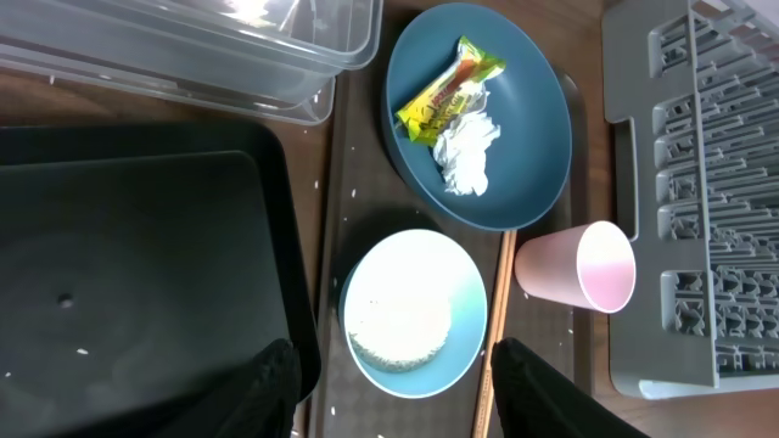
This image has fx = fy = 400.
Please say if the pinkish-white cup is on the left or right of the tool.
right
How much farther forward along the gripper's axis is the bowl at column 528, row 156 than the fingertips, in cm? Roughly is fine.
31
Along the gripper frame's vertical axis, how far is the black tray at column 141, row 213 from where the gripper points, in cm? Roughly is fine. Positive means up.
-4
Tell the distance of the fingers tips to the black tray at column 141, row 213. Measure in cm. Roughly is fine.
23
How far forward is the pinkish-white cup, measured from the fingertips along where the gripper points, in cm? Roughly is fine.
20
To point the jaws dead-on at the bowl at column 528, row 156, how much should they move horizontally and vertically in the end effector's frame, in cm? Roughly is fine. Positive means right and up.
14, -4
